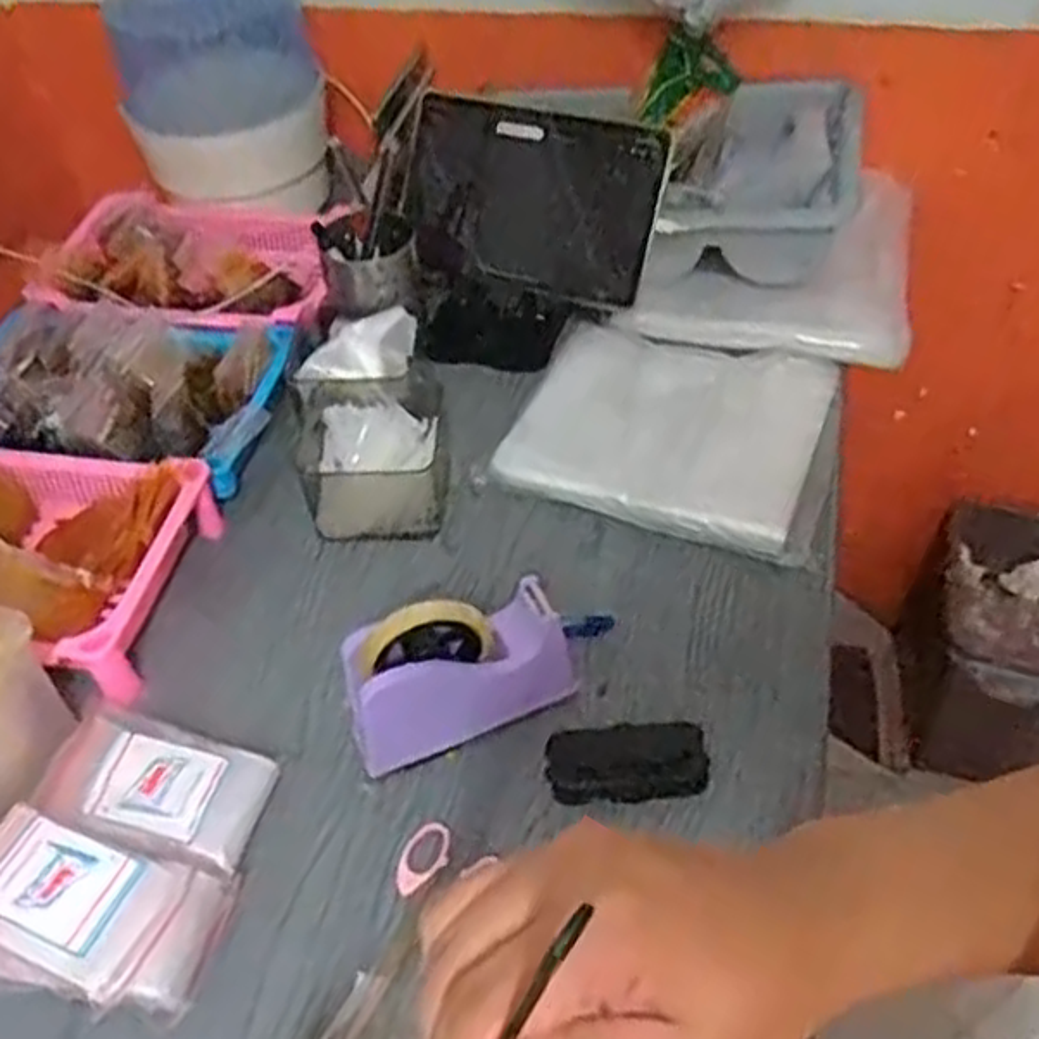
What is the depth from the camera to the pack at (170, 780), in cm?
70.1
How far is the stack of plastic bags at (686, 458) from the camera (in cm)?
91.8
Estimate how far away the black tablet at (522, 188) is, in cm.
100.8
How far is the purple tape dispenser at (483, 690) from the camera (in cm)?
72.4
